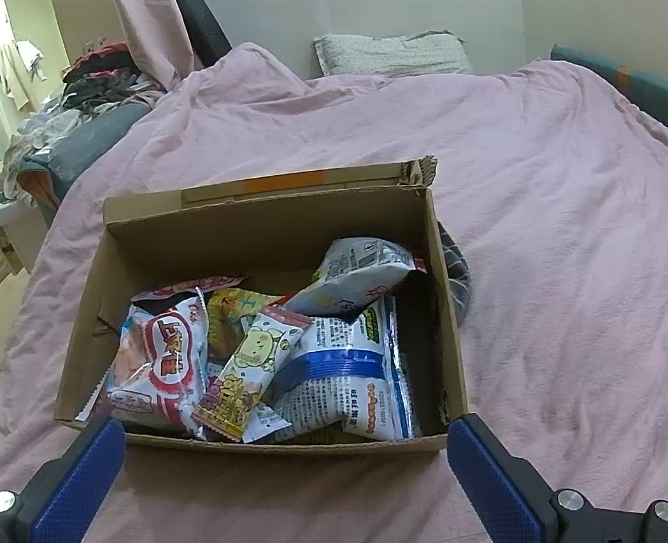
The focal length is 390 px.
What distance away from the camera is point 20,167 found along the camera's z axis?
0.450 m

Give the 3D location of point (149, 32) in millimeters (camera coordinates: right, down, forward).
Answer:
(-501, -712, 894)

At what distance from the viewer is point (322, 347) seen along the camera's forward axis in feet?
0.798

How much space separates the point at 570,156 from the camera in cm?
63.5

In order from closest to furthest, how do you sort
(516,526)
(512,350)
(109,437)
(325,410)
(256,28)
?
1. (516,526)
2. (109,437)
3. (325,410)
4. (512,350)
5. (256,28)

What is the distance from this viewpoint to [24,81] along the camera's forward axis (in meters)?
2.017

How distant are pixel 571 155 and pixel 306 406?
0.703 metres

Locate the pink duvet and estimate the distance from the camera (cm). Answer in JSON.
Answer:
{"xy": [588, 278], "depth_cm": 37.9}

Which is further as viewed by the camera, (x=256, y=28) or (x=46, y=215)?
(x=256, y=28)

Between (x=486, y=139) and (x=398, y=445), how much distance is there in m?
0.674

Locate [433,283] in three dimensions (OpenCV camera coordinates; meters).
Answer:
(0.072, 0.008, 0.276)

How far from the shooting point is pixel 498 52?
4.874ft

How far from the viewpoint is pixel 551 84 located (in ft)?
2.977

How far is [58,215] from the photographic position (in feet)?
1.608

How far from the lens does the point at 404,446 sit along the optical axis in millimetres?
214

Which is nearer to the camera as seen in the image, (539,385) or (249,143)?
(539,385)

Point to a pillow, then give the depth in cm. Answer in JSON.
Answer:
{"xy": [391, 51], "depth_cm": 140.8}

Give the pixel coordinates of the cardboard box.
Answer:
[276, 443]

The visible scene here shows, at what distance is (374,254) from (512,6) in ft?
5.937

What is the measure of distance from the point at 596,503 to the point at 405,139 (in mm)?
666
